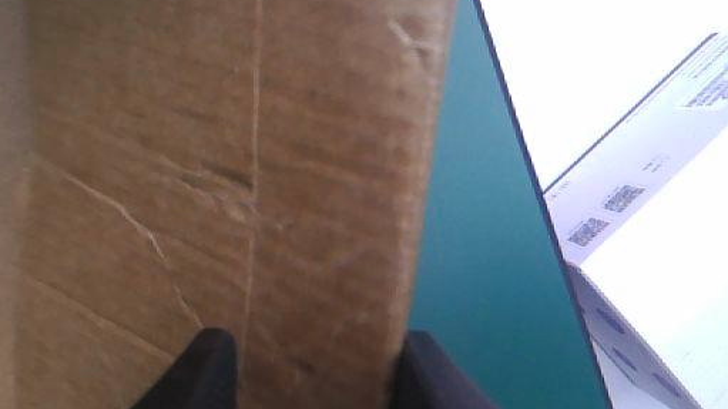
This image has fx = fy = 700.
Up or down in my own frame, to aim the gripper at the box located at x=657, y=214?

You'd move down.

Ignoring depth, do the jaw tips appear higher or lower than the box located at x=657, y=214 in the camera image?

The jaw tips are lower in the camera image.

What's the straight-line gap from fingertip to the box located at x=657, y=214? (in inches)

7.5 inches away.

